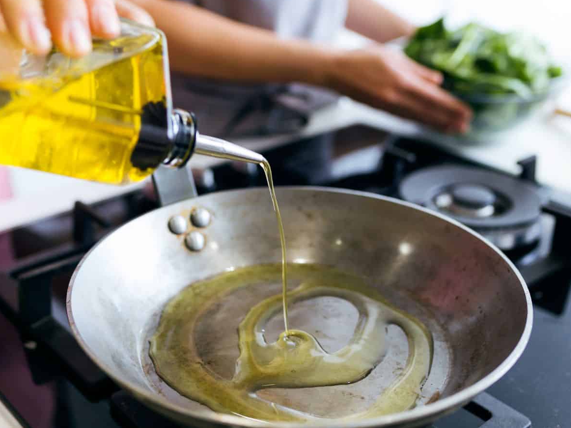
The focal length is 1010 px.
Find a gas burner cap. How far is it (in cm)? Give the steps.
Pixel: (480, 201)
Edge pixels: (407, 177), (538, 222)
Apparent size = sqrt((538 - 407)^2 + (222 - 177)^2) = 139 px
Actual size ≈ 10.1 cm
Distance from the camera = focal length * actual size / apparent size = 1010 * 10.1 / 139 = 73.4 cm
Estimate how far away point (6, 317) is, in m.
0.628
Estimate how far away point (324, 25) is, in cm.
94.8
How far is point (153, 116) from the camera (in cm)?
53.5
